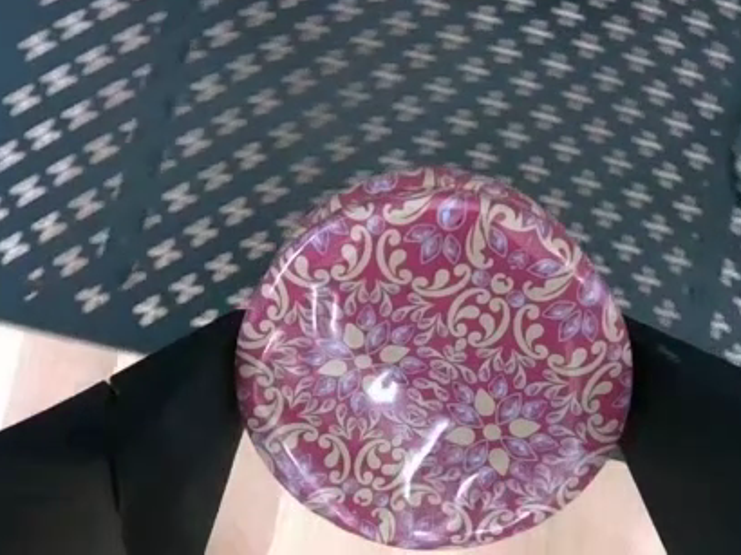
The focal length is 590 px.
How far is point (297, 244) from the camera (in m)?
0.087
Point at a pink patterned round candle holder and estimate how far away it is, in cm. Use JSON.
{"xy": [432, 364], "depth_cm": 9.0}
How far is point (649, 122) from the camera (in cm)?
17.5
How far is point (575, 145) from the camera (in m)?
0.173
